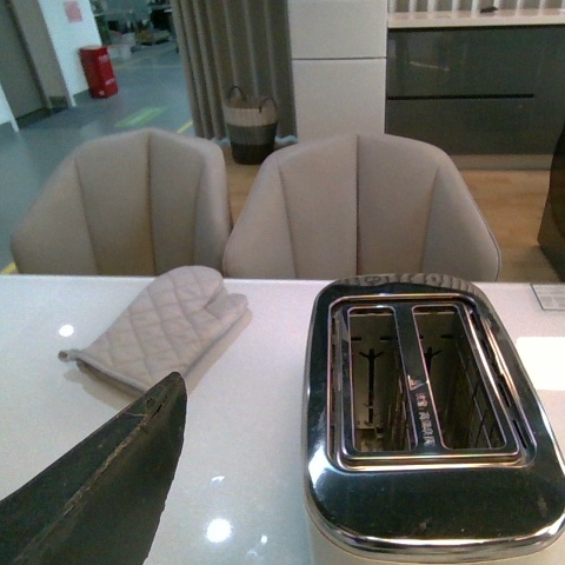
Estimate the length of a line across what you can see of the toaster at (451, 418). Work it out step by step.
Physical span: about 15.0 cm
Edges: (303, 420), (547, 417)
Span in pixels = sqrt((547 - 303)^2 + (420 - 417)^2) = 244 px
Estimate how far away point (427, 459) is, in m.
0.261
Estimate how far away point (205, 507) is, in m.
0.438
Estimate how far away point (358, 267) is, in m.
0.943
